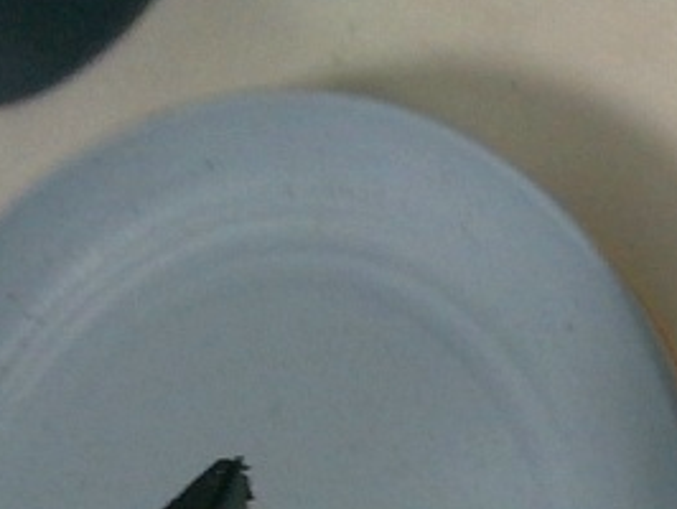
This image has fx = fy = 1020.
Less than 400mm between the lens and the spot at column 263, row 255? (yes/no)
Yes.
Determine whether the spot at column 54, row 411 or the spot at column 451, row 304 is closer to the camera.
The spot at column 451, row 304.
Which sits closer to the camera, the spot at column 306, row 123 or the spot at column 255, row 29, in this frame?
The spot at column 306, row 123.
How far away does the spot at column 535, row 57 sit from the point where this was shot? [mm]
~254mm.
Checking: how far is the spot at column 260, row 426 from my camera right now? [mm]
~258mm.
